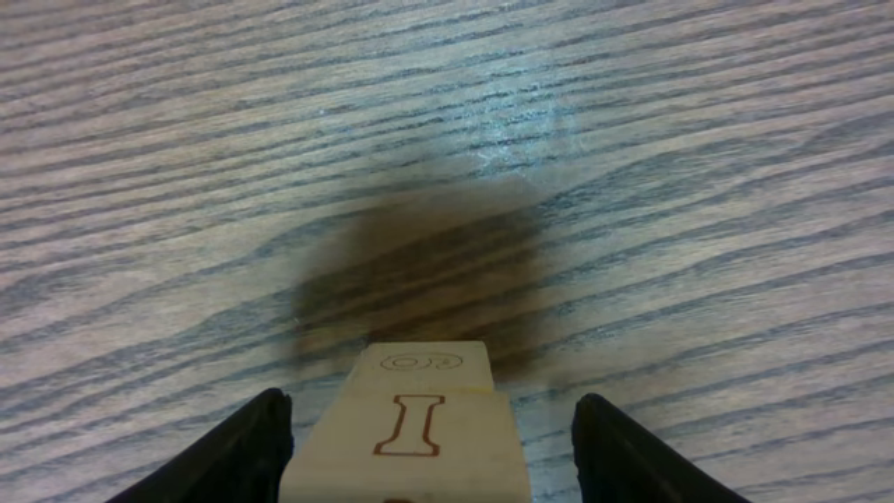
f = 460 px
Operator: How far are you from the pale cube seen at <412, 440>? Measure from the fingertips. Report lengths in millimetres. Roughly is fine.
Robot: approx. 31 millimetres
